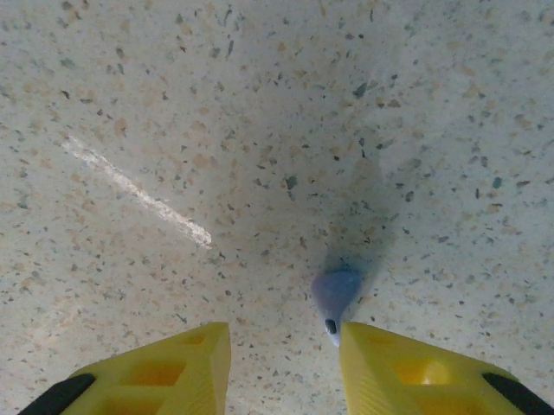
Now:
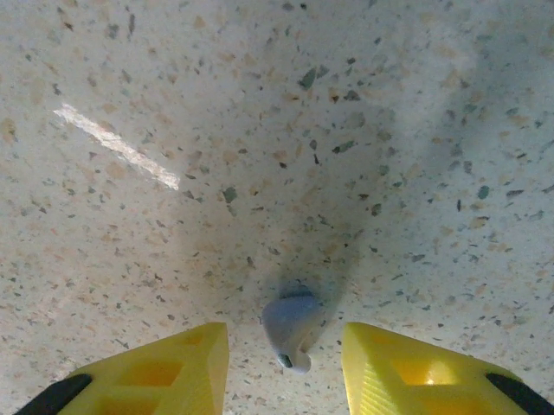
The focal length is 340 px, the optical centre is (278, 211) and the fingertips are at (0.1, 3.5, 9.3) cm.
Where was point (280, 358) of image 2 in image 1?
[319, 333]
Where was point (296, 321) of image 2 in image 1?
[336, 297]
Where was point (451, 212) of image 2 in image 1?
[471, 199]
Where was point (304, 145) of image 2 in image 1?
[354, 142]
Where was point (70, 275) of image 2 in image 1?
[147, 252]
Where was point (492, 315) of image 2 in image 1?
[506, 293]
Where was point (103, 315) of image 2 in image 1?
[169, 290]
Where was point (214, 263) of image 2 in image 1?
[271, 242]
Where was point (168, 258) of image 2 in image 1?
[233, 238]
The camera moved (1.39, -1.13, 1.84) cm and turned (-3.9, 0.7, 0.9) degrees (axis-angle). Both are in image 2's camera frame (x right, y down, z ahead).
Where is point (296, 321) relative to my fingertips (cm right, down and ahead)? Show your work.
Same point in image 1: (336, 297)
Lens distortion: small
Without the rotation = (336, 297) rotated by (3.9, -0.7, -0.9) degrees = (332, 272)
Shift in y = 272 - 321 = -49 px
Pixels from centre = 272 - 211 = 61 px
Depth = (focal length × move down - pixels from centre × move ahead) / shift = (340 × (-1.13) - 61 × 1.84) / (-49) = (-384.2 - 112.24) / (-49) = -496.44 / (-49) = 10.1 cm
Right of the camera = (x - centre x) × depth / focal length = (296 - 278) × 10.1 / 340 = 0.5 cm
Down from the camera = (y - centre y) × depth / focal length = (321 - 211) × 10.1 / 340 = 3.3 cm
From the fingertips = (right, down, depth) - fingertips = (0.5, 3.3, 10.1) - (0.1, 3.5, 9.3) = (0.4, -0.2, 0.8) cm
Would the fingertips close on that exact spot? maybe
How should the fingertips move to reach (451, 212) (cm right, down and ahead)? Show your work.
Same point in image 1: (471, 199)
Lens distortion: small
Without the rotation = (471, 199) rotated by (3.9, -0.7, -0.9) degrees = (466, 173)
Shift in y = 173 - 212 = -39 px
Pixels from centre = 173 - 211 = -38 px
Depth = (focal length × move down - pixels from centre × move ahead) / shift = (340 × (-1.13) - (-38) × 1.84) / (-39) = (-384.2 - (-69.92)) / (-39) = -314.28 / (-39) = 8.1 cm
Right of the camera = (x - centre x) × depth / focal length = (451 - 278) × 8.1 / 340 = 4.1 cm
Down from the camera = (y - centre y) × depth / focal length = (212 - 211) × 8.1 / 340 = 0.0 cm
From the fingertips = (right, down, depth) - fingertips = (4.1, 0.0, 8.1) - (0.1, 3.5, 9.3) = (4.0, -3.5, -1.2) cm
Would the fingertips close on that exact spot? no
